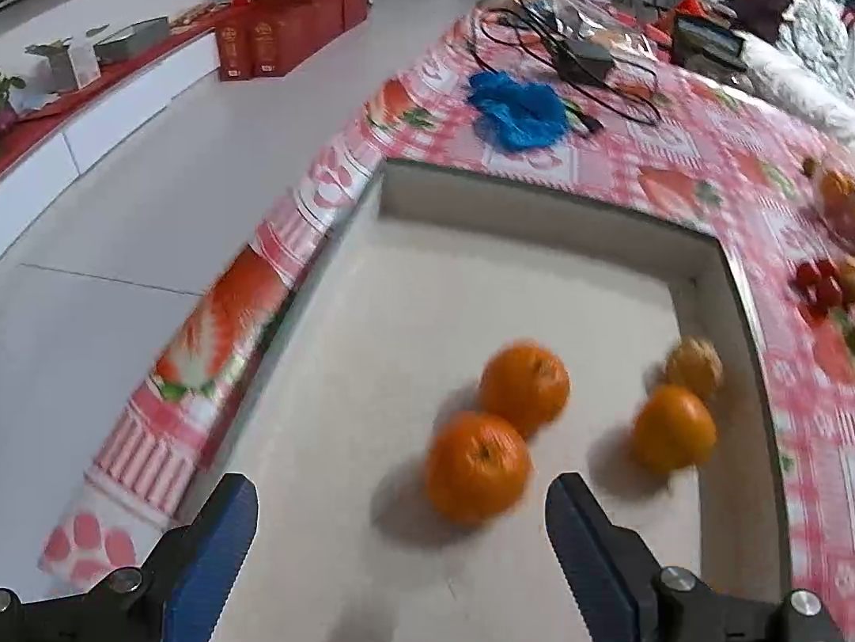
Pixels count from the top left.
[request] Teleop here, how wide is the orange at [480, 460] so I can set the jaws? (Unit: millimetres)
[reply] Best guess: 34 mm.
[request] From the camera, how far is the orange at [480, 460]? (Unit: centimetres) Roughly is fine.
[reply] Around 15 cm.
